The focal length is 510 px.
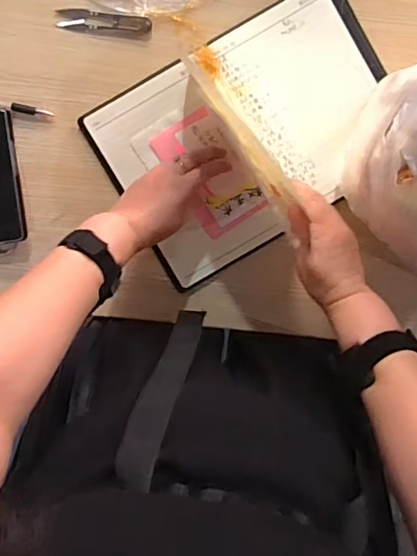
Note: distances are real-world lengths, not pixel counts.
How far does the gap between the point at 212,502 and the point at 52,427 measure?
182 millimetres

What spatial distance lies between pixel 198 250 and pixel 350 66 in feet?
0.988

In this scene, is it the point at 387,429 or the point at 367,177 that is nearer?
the point at 387,429

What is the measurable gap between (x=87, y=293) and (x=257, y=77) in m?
0.324

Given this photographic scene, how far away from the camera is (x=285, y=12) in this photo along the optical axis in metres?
0.567

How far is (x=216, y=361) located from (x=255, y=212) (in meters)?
0.201

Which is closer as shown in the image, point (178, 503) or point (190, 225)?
point (178, 503)

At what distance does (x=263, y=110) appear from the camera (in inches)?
23.45

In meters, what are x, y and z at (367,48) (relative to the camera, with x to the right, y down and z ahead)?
(0.200, -0.284, 0.580)

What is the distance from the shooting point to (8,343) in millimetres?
415

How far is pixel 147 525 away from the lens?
36.0 centimetres

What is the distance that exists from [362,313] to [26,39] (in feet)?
1.633

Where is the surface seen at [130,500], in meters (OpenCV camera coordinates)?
(-0.051, 0.141, 0.378)

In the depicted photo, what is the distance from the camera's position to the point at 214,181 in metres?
0.618

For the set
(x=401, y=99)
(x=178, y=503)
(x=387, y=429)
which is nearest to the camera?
(x=178, y=503)

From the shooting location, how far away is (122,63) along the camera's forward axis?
23.42 inches

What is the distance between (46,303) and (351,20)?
0.479m

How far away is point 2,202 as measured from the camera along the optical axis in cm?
61.3

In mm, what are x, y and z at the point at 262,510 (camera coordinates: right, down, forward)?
(38, 154, 391)

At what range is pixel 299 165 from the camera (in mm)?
621

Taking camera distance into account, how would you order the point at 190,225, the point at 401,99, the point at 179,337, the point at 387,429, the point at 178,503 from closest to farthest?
1. the point at 178,503
2. the point at 387,429
3. the point at 401,99
4. the point at 179,337
5. the point at 190,225

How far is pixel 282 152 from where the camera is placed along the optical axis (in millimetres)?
614

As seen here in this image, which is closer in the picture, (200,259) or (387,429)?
(387,429)
